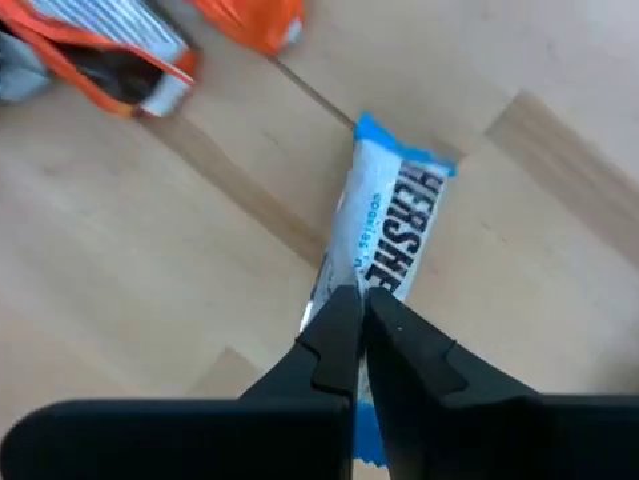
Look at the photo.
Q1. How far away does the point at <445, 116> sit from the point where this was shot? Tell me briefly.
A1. About 13.6cm from the camera.

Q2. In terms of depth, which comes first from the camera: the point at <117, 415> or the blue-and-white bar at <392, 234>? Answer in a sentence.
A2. It looks like the point at <117, 415> is nearer.

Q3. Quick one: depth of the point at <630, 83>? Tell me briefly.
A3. About 12.8cm from the camera.

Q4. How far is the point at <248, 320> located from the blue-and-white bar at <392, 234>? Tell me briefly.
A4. approx 6.8cm

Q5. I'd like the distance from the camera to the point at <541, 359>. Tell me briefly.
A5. Around 14.8cm.

